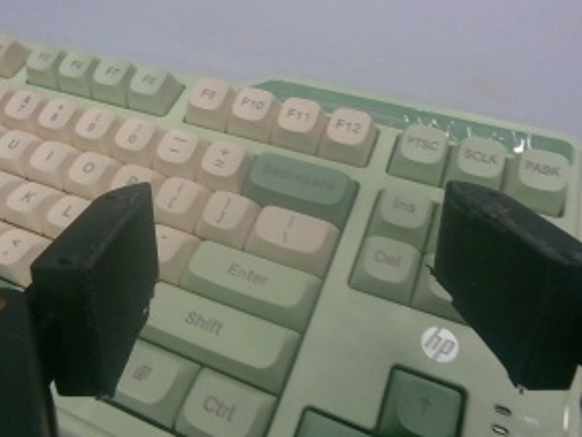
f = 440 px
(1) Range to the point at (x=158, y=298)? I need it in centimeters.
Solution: 12.9 cm from the camera.
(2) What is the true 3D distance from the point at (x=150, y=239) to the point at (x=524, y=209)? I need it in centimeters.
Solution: Approximately 7.4 cm.
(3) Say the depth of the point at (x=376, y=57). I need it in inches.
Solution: Around 9.8 in.
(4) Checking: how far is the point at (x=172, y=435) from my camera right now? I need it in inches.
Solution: Roughly 4.5 in.
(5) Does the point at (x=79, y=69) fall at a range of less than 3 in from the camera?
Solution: no
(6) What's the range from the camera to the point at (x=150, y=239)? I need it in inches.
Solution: Roughly 3.6 in.
